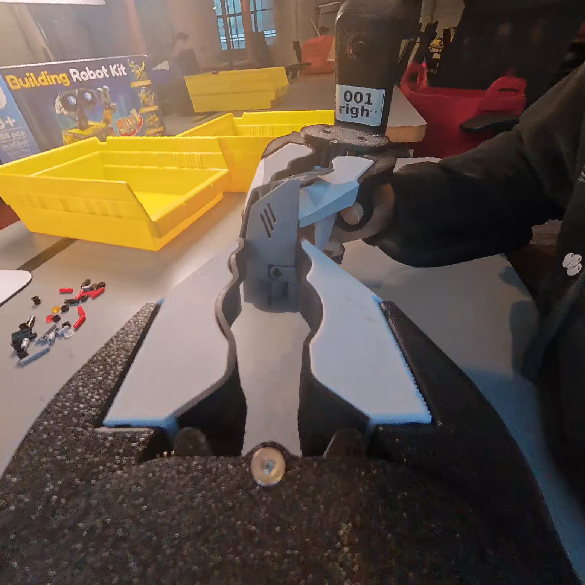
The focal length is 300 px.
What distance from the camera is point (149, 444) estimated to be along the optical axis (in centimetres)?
5.9

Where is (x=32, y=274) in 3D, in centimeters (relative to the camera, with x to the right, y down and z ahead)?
(-34.3, -2.5, 37.7)

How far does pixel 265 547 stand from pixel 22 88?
69.8cm

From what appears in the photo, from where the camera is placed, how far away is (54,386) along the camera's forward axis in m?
0.248

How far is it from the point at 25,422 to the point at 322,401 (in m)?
0.268

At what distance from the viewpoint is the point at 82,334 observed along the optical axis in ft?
0.958

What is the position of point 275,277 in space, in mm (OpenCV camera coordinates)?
(-9, -8, 140)

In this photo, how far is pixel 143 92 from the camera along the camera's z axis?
58.7 cm

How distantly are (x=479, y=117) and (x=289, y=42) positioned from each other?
15.284ft

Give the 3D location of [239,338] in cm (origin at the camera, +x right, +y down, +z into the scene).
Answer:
(-5.1, 4.1, 27.9)

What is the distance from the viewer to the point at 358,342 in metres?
0.084

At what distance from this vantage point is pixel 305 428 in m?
0.213

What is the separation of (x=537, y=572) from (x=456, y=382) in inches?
1.30

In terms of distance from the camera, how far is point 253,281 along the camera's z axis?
0.467 ft

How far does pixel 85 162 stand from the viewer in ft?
1.755

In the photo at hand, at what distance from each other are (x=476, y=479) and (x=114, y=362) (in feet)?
0.263

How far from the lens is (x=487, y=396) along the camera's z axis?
22.8 cm

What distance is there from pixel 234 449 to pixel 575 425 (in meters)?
0.199
